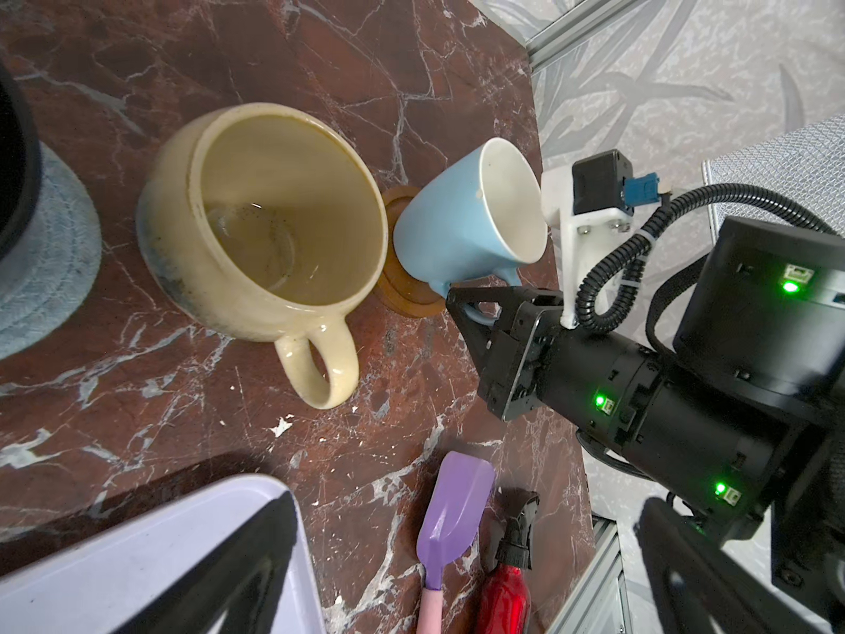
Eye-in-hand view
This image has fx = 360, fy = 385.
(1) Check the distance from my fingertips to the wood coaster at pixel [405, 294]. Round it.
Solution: ~9 inches
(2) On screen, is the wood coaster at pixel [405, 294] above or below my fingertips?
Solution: above
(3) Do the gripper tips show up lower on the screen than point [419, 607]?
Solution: no
